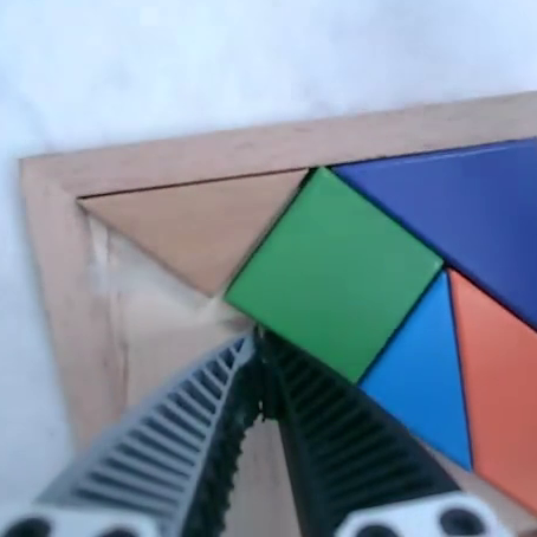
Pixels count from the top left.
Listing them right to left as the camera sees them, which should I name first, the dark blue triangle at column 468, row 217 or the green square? the dark blue triangle
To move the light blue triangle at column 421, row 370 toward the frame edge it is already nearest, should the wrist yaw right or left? left
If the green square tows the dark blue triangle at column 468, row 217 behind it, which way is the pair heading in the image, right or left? left
